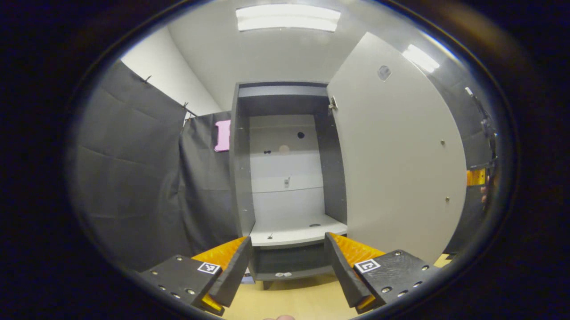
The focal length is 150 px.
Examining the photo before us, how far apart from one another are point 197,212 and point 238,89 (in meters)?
1.035

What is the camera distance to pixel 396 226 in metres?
0.211

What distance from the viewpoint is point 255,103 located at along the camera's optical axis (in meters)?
0.609

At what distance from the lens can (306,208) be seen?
2.316 ft

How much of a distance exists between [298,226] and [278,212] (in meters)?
0.154

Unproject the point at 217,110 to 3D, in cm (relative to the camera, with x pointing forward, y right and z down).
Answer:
(265.0, -145.6, -127.0)

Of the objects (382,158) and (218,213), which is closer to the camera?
(382,158)

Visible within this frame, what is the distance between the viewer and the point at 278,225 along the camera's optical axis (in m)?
0.599

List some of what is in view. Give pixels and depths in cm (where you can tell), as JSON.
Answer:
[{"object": "cabinet door", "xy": [396, 155], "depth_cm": 23.6}, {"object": "pale wooden table", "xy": [294, 300]}]

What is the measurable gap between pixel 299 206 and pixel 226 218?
2.031 feet

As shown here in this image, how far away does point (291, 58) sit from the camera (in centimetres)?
173.3

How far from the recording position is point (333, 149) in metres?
0.576

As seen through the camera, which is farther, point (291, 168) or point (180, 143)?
point (180, 143)

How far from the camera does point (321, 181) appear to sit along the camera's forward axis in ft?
2.427

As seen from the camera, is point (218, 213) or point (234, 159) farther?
point (218, 213)

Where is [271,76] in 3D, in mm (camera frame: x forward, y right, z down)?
(2117, -226, -1765)

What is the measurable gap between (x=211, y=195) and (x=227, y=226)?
303 millimetres

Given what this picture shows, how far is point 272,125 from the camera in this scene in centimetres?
80.1
